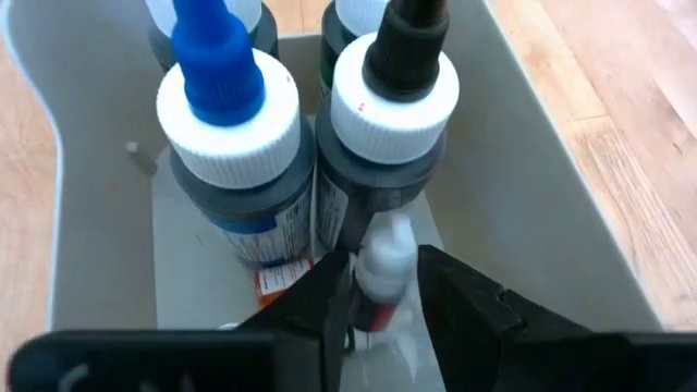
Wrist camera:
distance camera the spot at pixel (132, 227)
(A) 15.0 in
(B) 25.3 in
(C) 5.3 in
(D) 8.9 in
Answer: C
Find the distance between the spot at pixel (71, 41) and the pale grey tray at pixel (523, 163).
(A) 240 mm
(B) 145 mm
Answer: B
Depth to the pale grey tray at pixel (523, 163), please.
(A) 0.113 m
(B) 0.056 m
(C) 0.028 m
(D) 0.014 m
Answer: A
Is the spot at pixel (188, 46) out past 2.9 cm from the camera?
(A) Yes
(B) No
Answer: A
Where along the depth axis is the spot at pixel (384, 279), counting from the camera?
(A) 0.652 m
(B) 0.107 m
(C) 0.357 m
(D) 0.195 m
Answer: B
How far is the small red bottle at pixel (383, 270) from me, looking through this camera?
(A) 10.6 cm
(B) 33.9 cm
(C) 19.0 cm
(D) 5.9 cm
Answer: A
